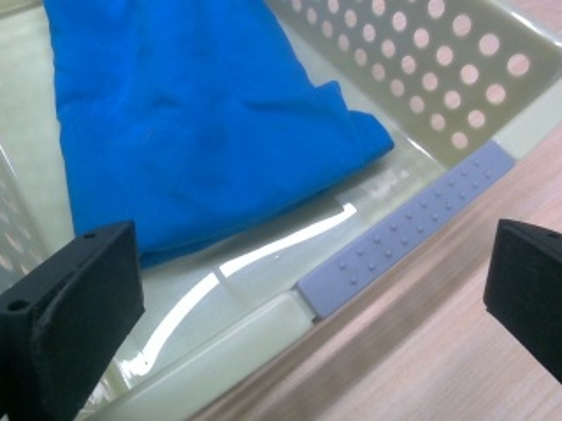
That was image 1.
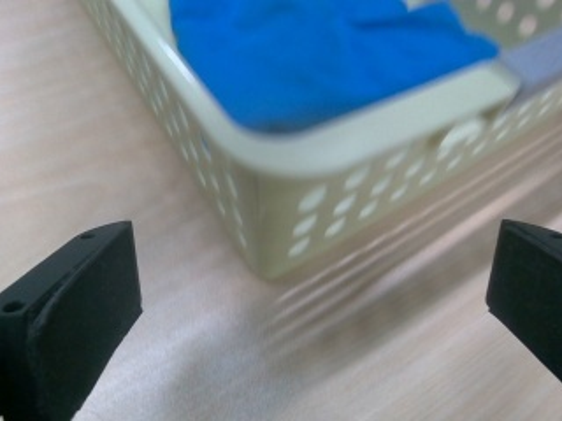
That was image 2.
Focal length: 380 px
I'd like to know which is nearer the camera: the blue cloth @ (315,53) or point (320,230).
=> Point (320,230) is nearer the lens.
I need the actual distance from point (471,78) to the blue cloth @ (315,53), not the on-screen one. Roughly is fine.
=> roughly 10 cm
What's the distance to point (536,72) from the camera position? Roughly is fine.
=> Looks like 9 cm.
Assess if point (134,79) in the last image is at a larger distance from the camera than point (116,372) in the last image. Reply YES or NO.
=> YES
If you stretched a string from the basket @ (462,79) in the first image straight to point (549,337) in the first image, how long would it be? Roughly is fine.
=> Straight line: 14 cm.
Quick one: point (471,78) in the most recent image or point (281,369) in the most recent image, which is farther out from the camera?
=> Probably point (281,369) in the most recent image.
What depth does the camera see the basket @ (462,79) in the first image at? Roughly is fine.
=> Close to 18 cm.
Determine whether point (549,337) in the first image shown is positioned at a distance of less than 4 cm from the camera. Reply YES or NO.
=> NO
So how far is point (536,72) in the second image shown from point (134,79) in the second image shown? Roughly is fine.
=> approx 17 cm
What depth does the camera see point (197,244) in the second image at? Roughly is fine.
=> It's roughly 15 cm from the lens.
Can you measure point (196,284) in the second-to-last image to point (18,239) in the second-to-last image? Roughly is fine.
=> Approximately 7 cm.
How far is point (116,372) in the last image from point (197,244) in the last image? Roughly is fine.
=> Approximately 5 cm.
